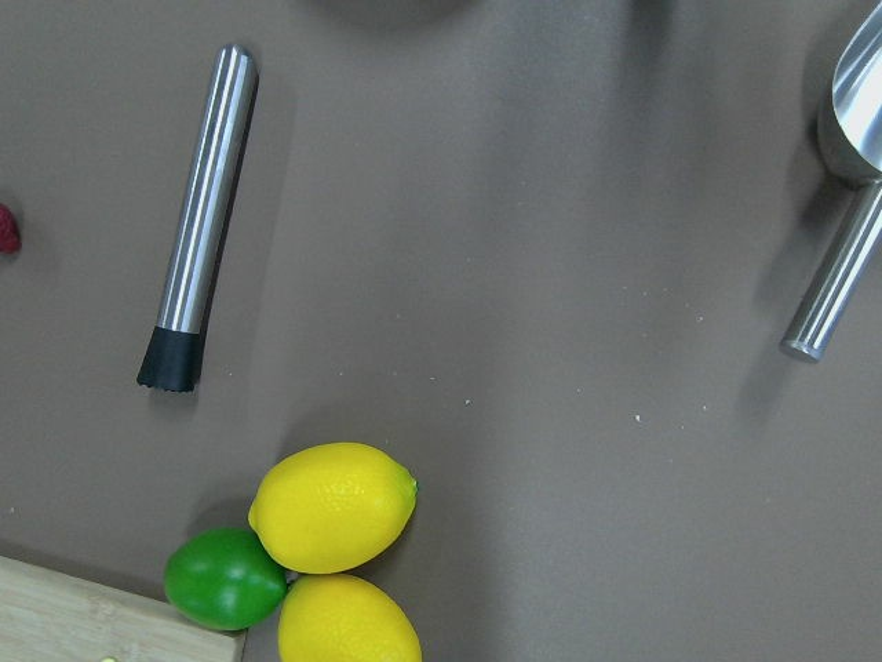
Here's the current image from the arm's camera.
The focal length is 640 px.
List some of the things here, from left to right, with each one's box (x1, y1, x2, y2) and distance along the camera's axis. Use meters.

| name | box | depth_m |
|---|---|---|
| wooden cutting board | [0, 556, 244, 662] | 0.383 |
| red raspberry | [0, 204, 22, 254] | 0.396 |
| metal muddler | [136, 44, 258, 392] | 0.369 |
| green lime | [164, 528, 287, 630] | 0.339 |
| yellow lemon | [248, 441, 418, 574] | 0.323 |
| yellow lemon | [278, 574, 422, 662] | 0.326 |
| metal ice scoop | [781, 4, 882, 363] | 0.318 |

